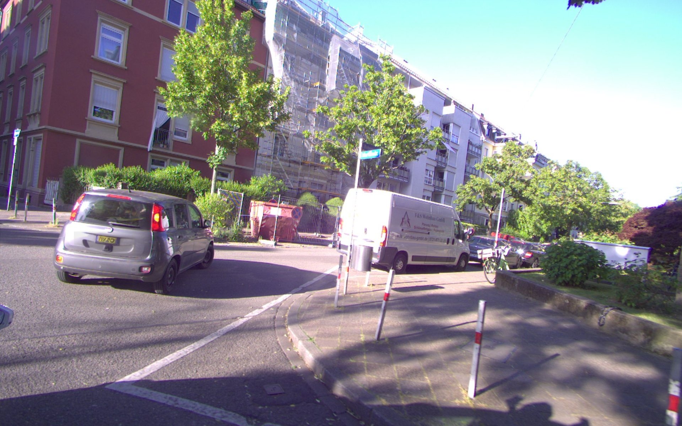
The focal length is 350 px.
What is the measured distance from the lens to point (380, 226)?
1051cm

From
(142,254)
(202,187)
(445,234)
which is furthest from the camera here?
(202,187)

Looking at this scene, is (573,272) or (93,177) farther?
(93,177)

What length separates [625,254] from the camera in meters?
10.8

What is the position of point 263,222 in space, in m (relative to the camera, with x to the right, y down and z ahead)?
(-3.46, 0.00, 15.36)

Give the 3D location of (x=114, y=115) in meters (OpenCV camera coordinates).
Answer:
(-13.00, -5.88, 19.96)

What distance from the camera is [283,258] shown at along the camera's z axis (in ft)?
36.9

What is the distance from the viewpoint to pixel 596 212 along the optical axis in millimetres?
53339

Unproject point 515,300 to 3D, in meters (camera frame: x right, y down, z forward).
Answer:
(4.15, 1.81, 8.42)

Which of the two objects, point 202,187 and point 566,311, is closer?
point 566,311

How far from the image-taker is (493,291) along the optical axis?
9292 millimetres

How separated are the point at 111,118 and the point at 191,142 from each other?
678cm

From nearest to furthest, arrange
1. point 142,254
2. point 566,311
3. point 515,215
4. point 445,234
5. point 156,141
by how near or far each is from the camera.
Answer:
point 142,254, point 566,311, point 445,234, point 156,141, point 515,215

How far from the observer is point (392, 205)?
1047 centimetres

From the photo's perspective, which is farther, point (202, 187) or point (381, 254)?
point (202, 187)

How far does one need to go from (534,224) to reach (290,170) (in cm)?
3822

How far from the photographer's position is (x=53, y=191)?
17.9 meters

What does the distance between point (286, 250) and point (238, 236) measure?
2180 mm

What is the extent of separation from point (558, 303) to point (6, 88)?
3404cm

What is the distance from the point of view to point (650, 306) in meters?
7.69

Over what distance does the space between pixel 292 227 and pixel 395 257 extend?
655 centimetres

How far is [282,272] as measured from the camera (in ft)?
29.6

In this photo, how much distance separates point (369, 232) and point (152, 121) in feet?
56.4
